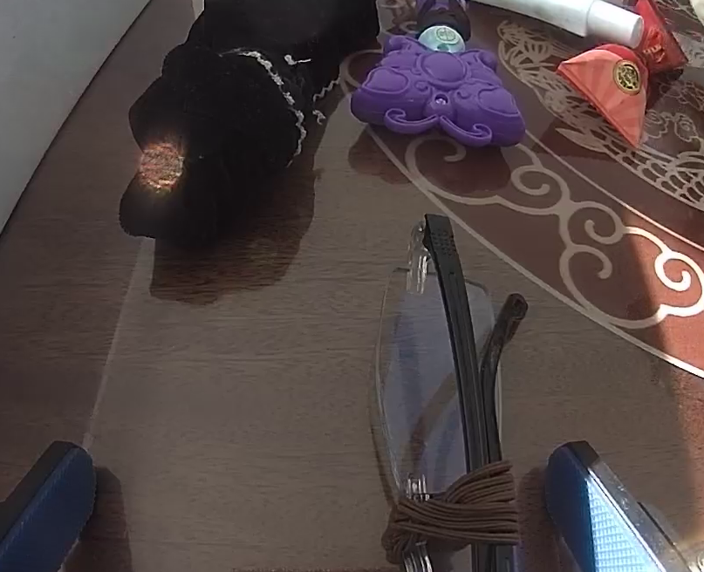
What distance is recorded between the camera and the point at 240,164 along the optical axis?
0.433 feet

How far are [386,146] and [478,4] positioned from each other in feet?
0.440

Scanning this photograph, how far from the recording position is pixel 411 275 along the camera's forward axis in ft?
0.474

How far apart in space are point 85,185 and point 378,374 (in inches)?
4.46

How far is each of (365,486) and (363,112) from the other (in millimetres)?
114

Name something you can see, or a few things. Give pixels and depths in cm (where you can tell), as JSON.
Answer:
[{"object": "purple toy", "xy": [440, 87], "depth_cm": 16.5}, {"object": "brown hair tie", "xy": [457, 514]}, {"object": "red packet", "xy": [627, 65], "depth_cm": 17.8}, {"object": "black lace-trimmed cloth", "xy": [261, 74]}]

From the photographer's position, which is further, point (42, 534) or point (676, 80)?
point (676, 80)

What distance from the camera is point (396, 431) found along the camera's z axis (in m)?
0.119

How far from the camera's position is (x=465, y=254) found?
150mm

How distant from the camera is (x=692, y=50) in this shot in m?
0.251

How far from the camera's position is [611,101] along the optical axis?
0.177 metres

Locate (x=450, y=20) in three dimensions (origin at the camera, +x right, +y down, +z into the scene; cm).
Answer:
(4.0, -10.5, 19.3)

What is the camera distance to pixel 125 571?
3.78 inches

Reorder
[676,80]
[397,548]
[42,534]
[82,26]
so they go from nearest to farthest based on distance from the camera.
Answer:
[42,534] → [397,548] → [82,26] → [676,80]

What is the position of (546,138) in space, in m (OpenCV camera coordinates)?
(0.072, -0.054, 0.183)

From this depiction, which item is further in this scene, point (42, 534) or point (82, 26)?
point (82, 26)

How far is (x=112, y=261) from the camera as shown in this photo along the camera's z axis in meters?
0.143

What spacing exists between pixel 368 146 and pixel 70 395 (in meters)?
0.119
